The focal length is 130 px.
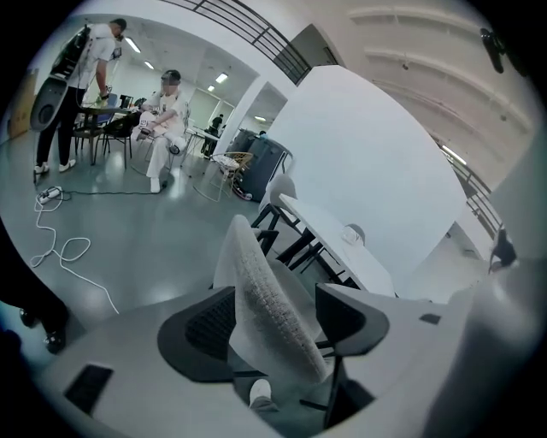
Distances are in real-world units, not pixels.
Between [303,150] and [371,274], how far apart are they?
2.269m

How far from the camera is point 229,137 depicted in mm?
2623

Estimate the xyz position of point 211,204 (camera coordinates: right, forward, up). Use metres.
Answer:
(-0.770, 1.474, 0.185)

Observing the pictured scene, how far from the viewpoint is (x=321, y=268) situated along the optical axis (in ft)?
5.751

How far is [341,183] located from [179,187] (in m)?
2.148

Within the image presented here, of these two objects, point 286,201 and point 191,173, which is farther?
point 191,173

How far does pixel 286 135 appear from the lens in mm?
2483

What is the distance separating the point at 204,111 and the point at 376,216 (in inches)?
317.94

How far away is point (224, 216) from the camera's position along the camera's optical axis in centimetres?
143.0

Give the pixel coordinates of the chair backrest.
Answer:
(257,281)

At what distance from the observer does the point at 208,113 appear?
5.045 m

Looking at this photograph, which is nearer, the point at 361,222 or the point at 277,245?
the point at 277,245

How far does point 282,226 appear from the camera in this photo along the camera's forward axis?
1140 millimetres

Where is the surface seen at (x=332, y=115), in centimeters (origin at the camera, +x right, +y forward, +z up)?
(99.6, 178.3, 181.8)

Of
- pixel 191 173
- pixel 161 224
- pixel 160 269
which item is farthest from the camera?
pixel 191 173

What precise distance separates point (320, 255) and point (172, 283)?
1.796 meters

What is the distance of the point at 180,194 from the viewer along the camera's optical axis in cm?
128.0

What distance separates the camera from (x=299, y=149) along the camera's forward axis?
222.8 cm
